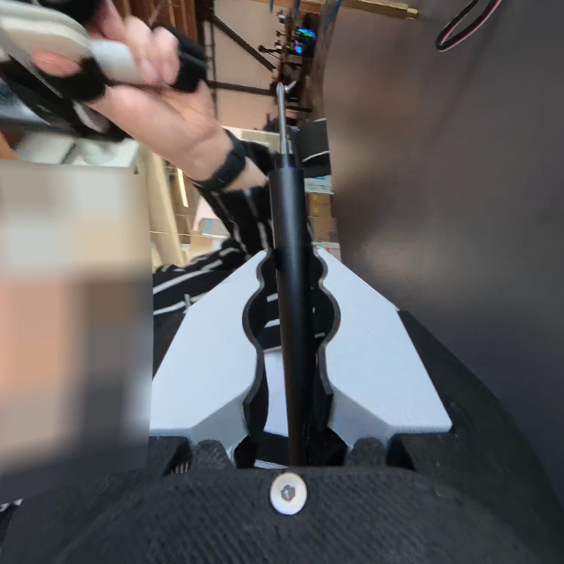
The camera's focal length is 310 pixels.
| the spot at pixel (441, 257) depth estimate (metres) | 0.12 |
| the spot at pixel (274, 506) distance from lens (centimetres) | 5 |
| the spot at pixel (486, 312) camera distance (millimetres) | 94 |
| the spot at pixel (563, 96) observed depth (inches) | 3 |
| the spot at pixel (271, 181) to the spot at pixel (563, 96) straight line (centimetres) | 10 |
